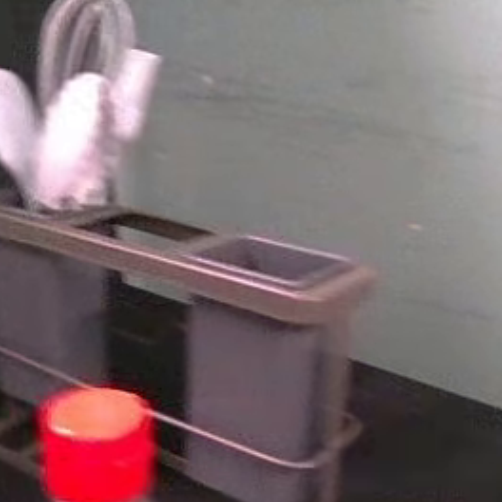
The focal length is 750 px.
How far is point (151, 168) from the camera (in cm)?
110.2
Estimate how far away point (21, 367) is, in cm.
44.5
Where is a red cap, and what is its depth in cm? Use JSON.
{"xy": [97, 434], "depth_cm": 20.6}
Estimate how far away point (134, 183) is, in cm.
113.2
